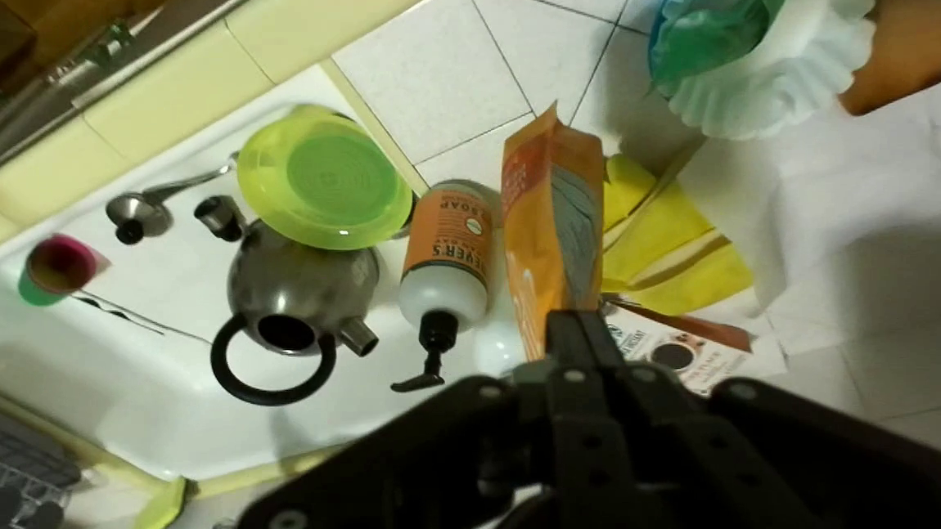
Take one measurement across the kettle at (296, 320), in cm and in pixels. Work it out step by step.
True size ≈ 18.9 cm
Endpoints: (229, 305), (377, 340)
Size in the image = √((377 − 229)² + (340 − 305)²) = 152 px
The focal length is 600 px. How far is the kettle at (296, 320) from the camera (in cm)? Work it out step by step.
Distance = focal length × true size ÷ size in the image = 600 × 18.9 ÷ 152 = 74.6 cm
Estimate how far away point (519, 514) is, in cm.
9.1
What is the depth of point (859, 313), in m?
0.59
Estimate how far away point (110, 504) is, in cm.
112.6
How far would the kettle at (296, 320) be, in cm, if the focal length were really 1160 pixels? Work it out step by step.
Distance = focal length × true size ÷ size in the image = 1160 × 18.9 ÷ 152 = 144.2 cm
